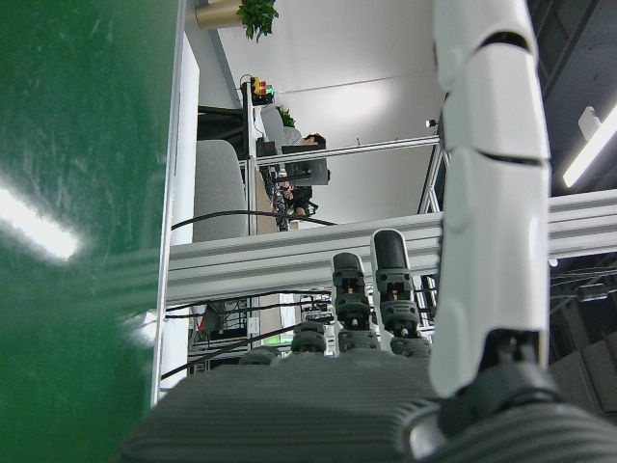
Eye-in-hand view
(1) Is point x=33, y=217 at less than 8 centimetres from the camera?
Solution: nope
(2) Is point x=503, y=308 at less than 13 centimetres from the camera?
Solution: yep
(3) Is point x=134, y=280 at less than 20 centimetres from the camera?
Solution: nope
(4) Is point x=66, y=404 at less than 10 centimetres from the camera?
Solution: nope
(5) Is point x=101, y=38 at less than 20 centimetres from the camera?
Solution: nope
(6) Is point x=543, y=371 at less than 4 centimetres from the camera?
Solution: nope
